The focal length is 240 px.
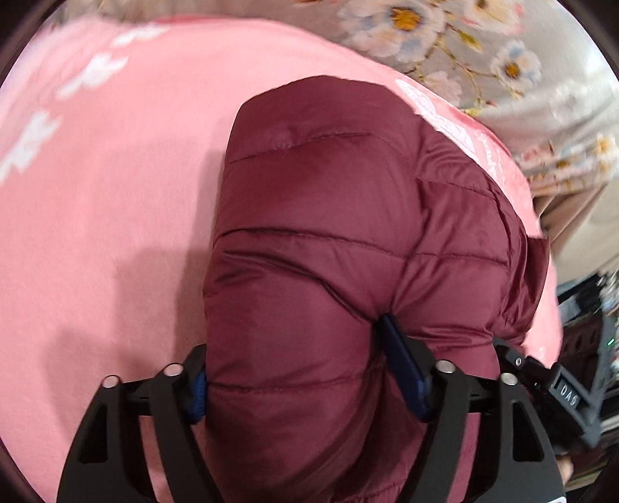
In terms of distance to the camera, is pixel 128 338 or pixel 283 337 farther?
pixel 128 338

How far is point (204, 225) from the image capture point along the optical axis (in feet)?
0.457

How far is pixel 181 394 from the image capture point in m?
0.063

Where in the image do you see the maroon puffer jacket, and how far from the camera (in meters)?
[329,248], 0.084 meters

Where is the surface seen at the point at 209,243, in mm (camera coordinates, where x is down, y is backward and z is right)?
(-10, -137, -63)

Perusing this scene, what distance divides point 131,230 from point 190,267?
0.049 meters

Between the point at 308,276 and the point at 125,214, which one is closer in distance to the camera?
the point at 308,276

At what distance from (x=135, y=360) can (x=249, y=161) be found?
12.0cm

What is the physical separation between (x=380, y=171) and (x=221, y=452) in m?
0.135

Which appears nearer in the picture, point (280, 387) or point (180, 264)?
point (280, 387)

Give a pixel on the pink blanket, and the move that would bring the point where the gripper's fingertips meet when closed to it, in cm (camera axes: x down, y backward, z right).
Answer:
(108, 216), offset (-6.3, 1.7, -13.4)

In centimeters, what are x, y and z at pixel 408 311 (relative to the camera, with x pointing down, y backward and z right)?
(2.4, -10.5, 4.6)

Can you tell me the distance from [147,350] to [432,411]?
0.133m

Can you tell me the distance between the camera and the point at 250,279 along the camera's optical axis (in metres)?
0.081

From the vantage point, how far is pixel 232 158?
110 millimetres

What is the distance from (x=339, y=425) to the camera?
0.076 metres

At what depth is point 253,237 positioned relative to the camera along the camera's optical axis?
83mm

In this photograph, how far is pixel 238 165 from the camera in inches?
4.16

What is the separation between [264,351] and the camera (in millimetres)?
74
